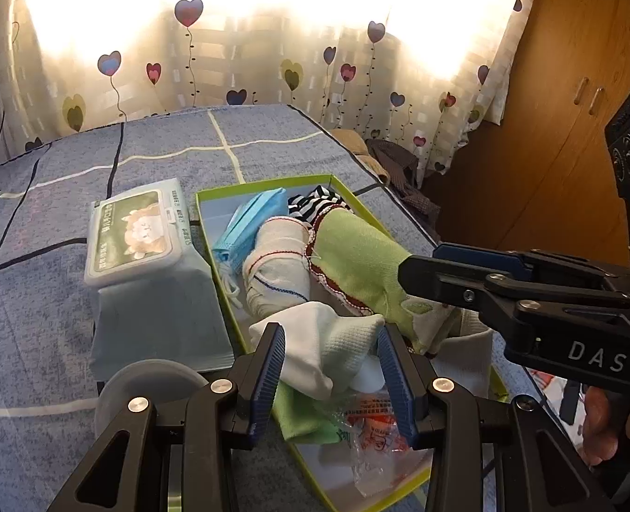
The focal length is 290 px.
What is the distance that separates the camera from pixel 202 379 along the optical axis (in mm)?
119

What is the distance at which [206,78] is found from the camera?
487 mm

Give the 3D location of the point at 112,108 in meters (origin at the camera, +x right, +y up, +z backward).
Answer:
(-0.377, 0.270, -0.376)

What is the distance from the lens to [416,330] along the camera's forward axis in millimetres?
151

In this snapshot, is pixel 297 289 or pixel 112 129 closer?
pixel 297 289

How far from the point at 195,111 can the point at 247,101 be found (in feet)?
0.47

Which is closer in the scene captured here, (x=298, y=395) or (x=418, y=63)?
(x=298, y=395)

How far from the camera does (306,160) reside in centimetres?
37.7

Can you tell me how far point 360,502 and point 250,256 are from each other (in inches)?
7.23

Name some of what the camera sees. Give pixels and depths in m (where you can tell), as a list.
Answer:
- blue mask (247, 225): 0.222 m
- green-rimmed tray (210, 247)
- white sock (326, 342): 0.146 m
- green rolled towel (359, 262): 0.177 m

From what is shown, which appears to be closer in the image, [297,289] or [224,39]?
[297,289]

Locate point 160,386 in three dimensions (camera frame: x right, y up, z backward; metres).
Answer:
(-0.075, -0.062, -0.113)

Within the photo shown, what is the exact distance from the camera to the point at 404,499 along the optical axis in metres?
0.13

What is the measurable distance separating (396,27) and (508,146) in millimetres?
502

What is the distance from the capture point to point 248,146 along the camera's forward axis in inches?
15.06

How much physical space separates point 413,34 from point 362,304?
0.80m

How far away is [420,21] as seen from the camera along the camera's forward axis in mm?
544

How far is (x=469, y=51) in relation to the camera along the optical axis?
0.58 m
